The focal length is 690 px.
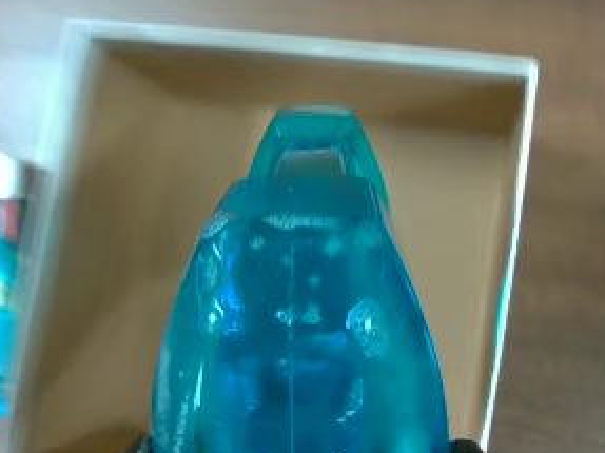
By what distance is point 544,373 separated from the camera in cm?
32.6

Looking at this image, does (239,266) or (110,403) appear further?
(110,403)

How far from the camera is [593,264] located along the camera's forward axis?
32.7cm

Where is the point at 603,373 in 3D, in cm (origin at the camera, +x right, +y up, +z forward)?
(14.3, -7.0, 32.0)

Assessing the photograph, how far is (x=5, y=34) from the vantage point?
1.355 ft

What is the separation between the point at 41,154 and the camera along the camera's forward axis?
1.308ft

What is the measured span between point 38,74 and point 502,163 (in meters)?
0.27

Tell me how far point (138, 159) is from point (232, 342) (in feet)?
0.92

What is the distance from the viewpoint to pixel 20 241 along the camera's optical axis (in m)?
0.38

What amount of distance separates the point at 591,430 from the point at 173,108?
26.8cm

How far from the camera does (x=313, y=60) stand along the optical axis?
0.30 meters

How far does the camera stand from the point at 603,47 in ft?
1.10

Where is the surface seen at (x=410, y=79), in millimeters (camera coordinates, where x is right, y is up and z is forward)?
(47, 64, 294)

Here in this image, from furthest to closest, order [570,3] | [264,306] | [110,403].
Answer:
[110,403]
[570,3]
[264,306]

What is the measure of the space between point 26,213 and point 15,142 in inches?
1.88

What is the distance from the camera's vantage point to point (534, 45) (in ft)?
1.13

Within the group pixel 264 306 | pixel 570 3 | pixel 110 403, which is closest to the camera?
pixel 264 306

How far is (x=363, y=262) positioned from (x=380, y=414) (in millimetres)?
20

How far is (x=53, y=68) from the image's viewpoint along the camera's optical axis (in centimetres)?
40.3

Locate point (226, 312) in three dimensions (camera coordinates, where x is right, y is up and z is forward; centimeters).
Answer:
(-0.9, -1.1, 8.7)

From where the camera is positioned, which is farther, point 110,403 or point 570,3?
point 110,403

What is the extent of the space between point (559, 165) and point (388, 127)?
0.287ft
